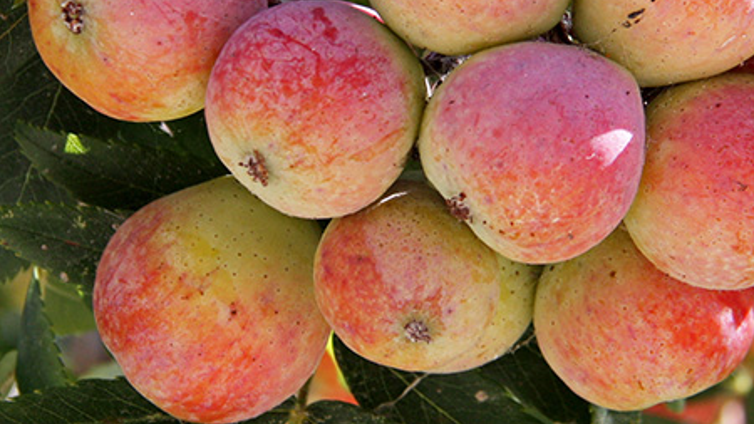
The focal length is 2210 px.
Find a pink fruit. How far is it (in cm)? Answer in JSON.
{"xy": [210, 304], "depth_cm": 24.0}
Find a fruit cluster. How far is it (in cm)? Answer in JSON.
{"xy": [511, 66], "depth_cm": 22.8}
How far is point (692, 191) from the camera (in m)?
0.23
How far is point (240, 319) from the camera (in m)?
0.24
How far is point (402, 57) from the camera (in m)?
0.24
